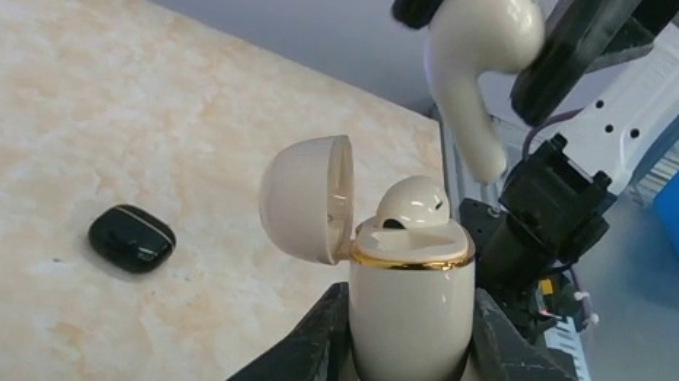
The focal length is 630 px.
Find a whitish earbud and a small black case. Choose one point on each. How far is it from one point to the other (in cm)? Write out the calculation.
Whitish earbud: at (412, 208), depth ≈ 11.0 cm
Small black case: at (132, 238), depth ≈ 42.6 cm
Difference across the image ≈ 18.8 cm
Depth difference = 42.6 - 11.0 = 31.6 cm
Total distance = √(difference across the image² + depth difference²) = √(18.8² + 31.6²) = 36.8 cm
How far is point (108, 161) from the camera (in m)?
0.494
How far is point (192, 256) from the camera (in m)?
0.467
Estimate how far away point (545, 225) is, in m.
0.520
